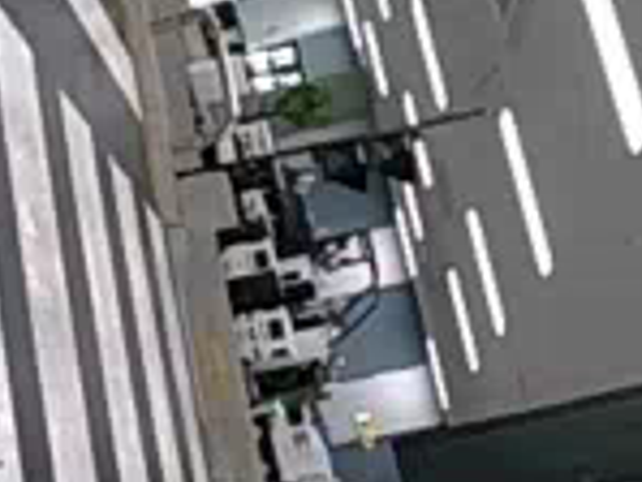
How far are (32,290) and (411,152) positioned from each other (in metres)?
4.36

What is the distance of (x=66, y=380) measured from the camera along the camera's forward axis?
3685 mm

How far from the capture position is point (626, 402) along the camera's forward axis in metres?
1.75

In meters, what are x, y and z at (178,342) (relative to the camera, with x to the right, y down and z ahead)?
(-1.033, 0.729, 6.628)

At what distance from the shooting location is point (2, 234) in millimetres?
3327

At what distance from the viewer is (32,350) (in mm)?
3358

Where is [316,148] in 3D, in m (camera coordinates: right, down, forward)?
(-0.062, -0.692, 7.264)

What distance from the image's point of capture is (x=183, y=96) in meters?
8.06

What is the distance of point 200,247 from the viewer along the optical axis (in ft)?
25.22

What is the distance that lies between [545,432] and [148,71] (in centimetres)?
603.7

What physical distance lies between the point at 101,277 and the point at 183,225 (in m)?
2.62

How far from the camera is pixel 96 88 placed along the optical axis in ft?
18.71

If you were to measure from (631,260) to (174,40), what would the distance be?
4.43m

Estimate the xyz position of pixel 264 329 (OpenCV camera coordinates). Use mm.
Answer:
(-540, 823, 8641)

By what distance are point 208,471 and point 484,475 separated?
5.28 metres

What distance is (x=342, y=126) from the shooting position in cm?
832.0

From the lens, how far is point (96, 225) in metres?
4.84
